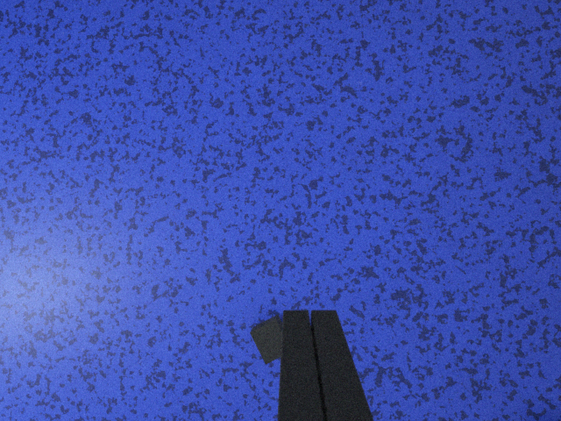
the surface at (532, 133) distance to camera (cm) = 41
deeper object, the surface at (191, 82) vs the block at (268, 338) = surface at (191, 82)
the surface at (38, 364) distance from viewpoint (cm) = 45
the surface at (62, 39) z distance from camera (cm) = 49
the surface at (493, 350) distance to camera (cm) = 39
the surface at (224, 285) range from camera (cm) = 43
